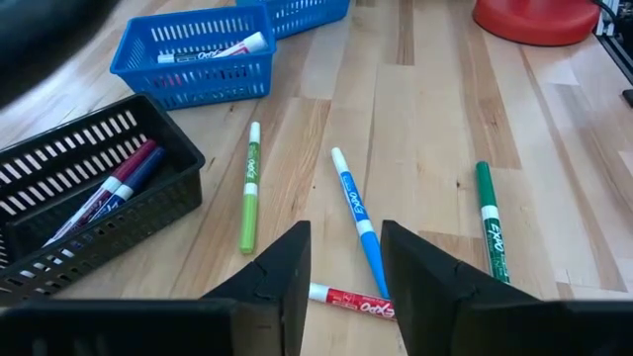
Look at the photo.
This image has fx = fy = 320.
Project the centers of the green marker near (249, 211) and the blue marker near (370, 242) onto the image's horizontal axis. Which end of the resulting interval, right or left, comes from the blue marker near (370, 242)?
right
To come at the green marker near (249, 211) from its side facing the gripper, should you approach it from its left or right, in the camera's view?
right
